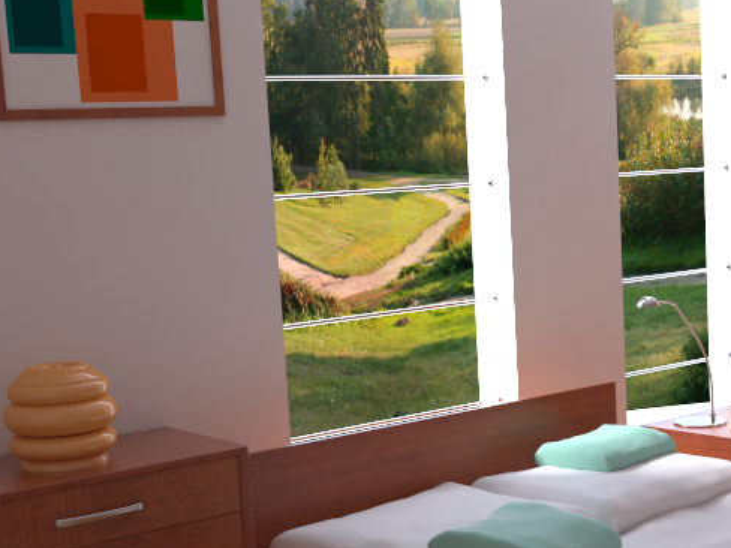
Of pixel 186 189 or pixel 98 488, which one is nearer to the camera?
pixel 98 488

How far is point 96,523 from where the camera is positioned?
9.78 feet

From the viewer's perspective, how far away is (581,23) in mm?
4447

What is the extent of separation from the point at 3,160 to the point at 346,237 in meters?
3.20

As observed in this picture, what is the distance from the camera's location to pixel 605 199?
454 centimetres

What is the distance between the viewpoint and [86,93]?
339cm

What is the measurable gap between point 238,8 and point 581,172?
1.39 m

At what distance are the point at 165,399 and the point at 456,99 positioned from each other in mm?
3400

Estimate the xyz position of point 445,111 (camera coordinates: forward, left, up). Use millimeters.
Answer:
(6554, -390, 789)

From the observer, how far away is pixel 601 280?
4.53 metres

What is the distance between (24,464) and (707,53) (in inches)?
124

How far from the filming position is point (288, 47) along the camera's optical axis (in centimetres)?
619

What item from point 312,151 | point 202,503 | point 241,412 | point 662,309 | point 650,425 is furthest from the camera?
point 662,309

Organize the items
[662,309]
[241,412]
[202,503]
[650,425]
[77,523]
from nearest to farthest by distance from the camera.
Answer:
[77,523] → [202,503] → [241,412] → [650,425] → [662,309]

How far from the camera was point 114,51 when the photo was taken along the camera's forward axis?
11.3 ft

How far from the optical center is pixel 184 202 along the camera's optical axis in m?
3.57

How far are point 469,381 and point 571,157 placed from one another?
7.93 ft

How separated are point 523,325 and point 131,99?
5.05 ft

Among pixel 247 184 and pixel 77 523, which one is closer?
pixel 77 523

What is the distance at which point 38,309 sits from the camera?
3319 millimetres

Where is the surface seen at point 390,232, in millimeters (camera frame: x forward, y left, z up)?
(6461, -119, 197)

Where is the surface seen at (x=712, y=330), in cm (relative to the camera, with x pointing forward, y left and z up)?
(516, -134, -22)

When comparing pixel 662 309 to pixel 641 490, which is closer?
pixel 641 490
